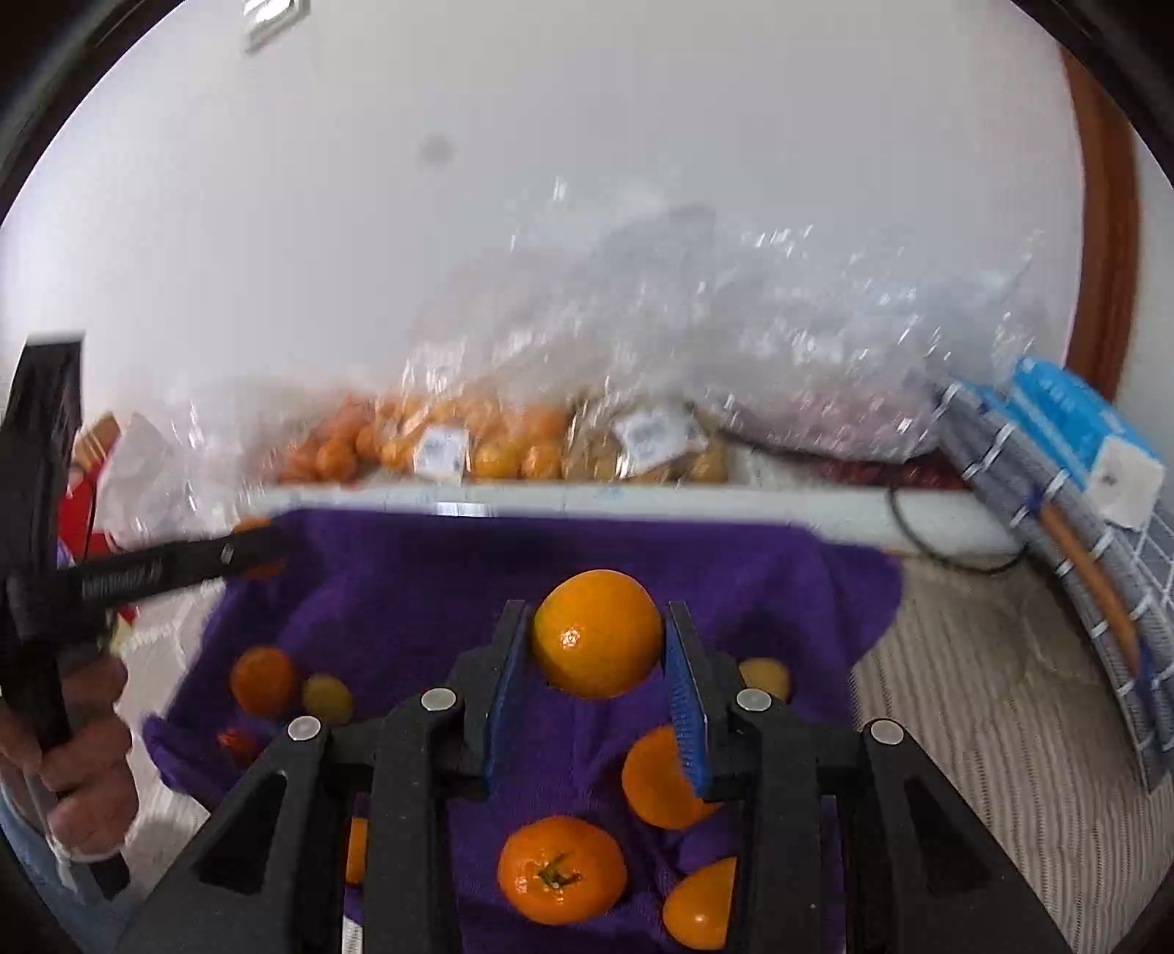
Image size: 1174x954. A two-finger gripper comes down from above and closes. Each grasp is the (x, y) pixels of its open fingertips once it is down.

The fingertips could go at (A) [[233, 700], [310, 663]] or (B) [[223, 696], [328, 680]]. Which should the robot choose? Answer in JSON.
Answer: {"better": "A", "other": "blocked"}

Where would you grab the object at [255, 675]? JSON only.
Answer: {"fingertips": [[242, 732], [301, 645]]}

